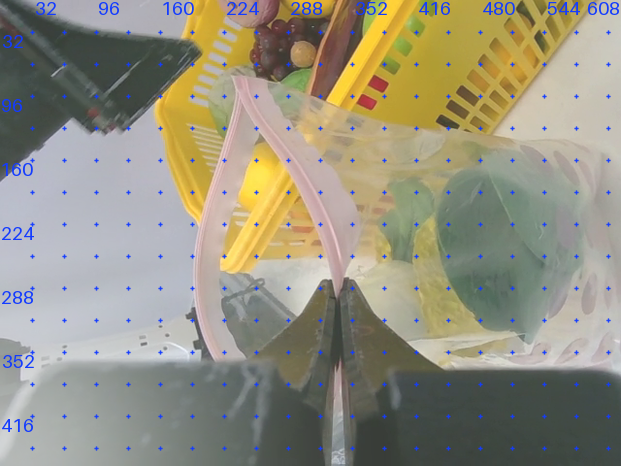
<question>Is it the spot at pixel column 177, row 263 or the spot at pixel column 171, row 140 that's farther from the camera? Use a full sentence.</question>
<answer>Between the spot at pixel column 177, row 263 and the spot at pixel column 171, row 140, the greater distance from the camera belongs to the spot at pixel column 177, row 263.</answer>
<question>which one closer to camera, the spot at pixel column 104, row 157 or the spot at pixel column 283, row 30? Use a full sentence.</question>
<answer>Between the spot at pixel column 104, row 157 and the spot at pixel column 283, row 30, the one closer to the camera is the spot at pixel column 283, row 30.</answer>
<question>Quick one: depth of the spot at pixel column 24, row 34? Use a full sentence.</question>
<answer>The spot at pixel column 24, row 34 appears at a camera distance of 0.263 metres.</answer>
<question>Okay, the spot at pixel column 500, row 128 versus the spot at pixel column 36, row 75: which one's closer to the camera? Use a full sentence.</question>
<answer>The spot at pixel column 500, row 128 and the spot at pixel column 36, row 75 differ in depth, and the closer of them is the spot at pixel column 36, row 75.</answer>
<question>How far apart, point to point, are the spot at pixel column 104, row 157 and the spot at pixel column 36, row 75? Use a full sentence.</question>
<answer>The direct distance between the spot at pixel column 104, row 157 and the spot at pixel column 36, row 75 works out to 0.491 metres.</answer>
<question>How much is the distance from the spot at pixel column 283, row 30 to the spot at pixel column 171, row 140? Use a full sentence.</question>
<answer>A straight line from the spot at pixel column 283, row 30 to the spot at pixel column 171, row 140 would be 0.180 metres long.</answer>
